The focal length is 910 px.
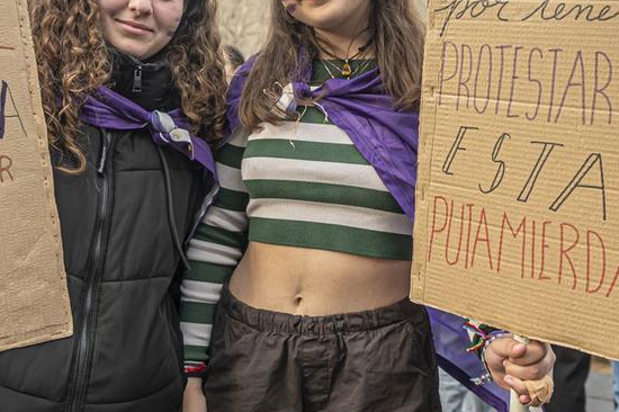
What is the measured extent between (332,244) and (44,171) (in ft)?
2.05

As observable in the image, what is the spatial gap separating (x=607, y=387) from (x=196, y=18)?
4171 mm

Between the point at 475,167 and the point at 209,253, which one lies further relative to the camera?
the point at 209,253

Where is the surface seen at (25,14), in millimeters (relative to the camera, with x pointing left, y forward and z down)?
(525, 1620, -354)

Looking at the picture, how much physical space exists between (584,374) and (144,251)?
216cm

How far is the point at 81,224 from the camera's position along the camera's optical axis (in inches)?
71.1

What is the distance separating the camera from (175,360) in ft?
6.25

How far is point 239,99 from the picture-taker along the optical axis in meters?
2.10

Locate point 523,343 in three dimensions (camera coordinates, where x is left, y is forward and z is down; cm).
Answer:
(-38, 167, 24)

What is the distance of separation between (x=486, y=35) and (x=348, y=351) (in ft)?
2.32

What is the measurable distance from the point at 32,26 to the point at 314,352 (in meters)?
0.93

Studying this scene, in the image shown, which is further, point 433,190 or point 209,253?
point 209,253

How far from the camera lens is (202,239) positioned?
2.06m

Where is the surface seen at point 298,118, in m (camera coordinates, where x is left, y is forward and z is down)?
(0.02, 2.01, -0.20)

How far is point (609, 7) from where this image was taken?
59.1 inches

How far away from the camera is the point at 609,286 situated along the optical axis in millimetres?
1521

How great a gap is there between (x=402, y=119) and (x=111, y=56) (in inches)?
25.5

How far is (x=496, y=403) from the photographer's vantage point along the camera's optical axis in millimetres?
2010

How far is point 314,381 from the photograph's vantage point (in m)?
1.90

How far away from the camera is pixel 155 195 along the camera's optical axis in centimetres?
191

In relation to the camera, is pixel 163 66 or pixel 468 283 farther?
pixel 163 66
